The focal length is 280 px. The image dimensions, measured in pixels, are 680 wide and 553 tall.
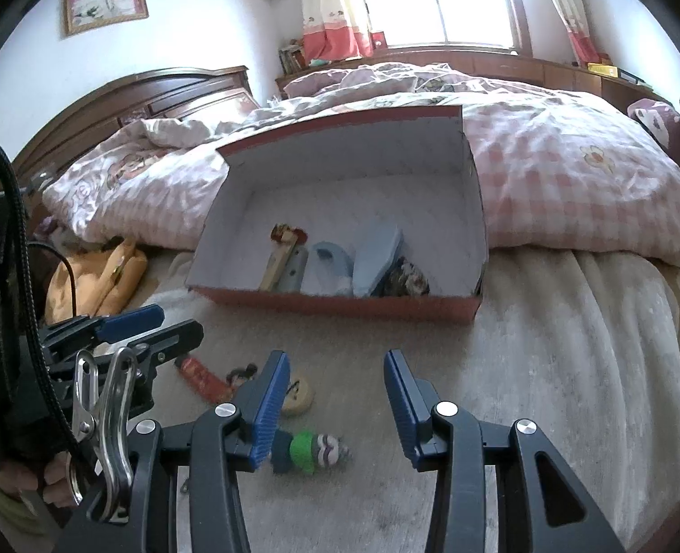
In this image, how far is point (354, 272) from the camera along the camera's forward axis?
0.24m

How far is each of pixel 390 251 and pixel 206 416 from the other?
0.19 meters

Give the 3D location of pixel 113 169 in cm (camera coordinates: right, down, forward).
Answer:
(-69.8, -34.1, 59.1)

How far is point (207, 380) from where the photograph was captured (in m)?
0.20

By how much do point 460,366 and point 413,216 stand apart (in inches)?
5.93

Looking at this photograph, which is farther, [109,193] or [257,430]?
[109,193]

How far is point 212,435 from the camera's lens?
62mm

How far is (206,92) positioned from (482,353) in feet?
6.22

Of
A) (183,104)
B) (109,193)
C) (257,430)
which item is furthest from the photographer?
(183,104)

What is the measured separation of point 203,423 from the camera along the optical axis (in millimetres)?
66

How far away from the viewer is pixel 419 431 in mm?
68

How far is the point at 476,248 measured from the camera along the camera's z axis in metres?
0.21

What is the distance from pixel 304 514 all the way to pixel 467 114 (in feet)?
1.47

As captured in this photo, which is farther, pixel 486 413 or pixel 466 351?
pixel 466 351

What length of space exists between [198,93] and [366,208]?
1675 millimetres

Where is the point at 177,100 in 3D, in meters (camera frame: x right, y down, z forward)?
(-0.903, -0.999, 1.117)

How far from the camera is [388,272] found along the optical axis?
0.736 ft

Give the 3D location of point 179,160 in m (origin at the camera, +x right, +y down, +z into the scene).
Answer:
(-0.345, -0.254, 0.486)

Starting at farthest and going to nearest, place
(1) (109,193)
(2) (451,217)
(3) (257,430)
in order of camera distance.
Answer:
(1) (109,193) → (2) (451,217) → (3) (257,430)

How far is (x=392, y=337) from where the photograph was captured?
8.37 inches

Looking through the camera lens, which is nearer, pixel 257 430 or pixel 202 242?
pixel 257 430

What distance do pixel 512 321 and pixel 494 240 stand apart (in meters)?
0.09

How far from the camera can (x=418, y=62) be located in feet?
5.35
